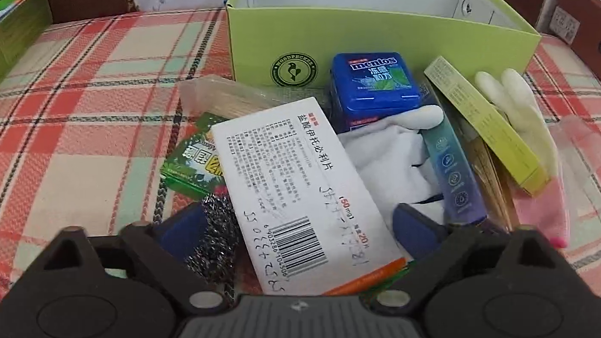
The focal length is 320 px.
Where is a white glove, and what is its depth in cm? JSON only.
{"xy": [394, 157], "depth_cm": 18.1}
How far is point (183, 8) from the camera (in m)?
0.407
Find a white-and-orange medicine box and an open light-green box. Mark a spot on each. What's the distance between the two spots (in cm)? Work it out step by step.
White-and-orange medicine box: at (300, 187), depth ≈ 15.4 cm
Open light-green box: at (381, 28), depth ≈ 21.2 cm
Offset in the image plane ≈ 11.5 cm
Depth offset = 21.2 − 15.4 = 5.8 cm
Straight-line distance = √(offset in the image plane² + depth offset²) = √(11.5² + 5.8²) = 12.9 cm
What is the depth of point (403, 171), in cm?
17.6
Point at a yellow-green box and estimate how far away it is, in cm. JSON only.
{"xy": [488, 123], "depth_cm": 18.2}
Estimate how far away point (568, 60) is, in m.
0.371
